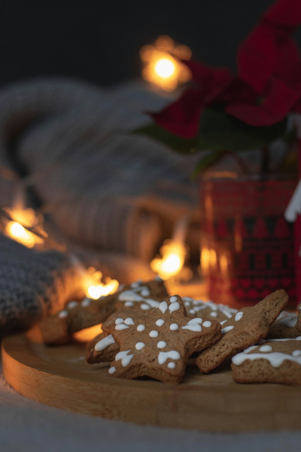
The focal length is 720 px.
Prompt: In this picture, how far from the camera is the green leaf seen at [234, 133]? Answer in inches. Use a full sentence.
Response: Along the camera's viewing axis, the green leaf seen at [234, 133] is 23.5 inches out.

Prompt: the depth at the red poinsettia petal seen at [182, 114]? Answer in inches. Use a full sentence.
Response: Judging by eye, the red poinsettia petal seen at [182, 114] is 24.2 inches from the camera.

Prompt: Relative to the camera, is the surface at [267, 220] farther off than the star-shaped cookie seen at [160, 342]?
Response: Yes

Prompt: Are the camera and the surface at [146, 189] separated by more than 10 inches?
Response: Yes

Prompt: Does the surface at [63, 288] lie beyond 33 inches of the camera?
Response: No

Prompt: At what distance from the camera does the surface at [113, 324] appear? Answer in inches. Use a full sentence.
Response: Measured from the camera, the surface at [113, 324] is 19.8 inches away.

Prompt: Between the surface at [63, 288] and the red poinsettia petal seen at [182, 114], what's the distance? Answer in inches. Use a full sentence.
Response: Between the surface at [63, 288] and the red poinsettia petal seen at [182, 114], the distance is 7.2 inches.

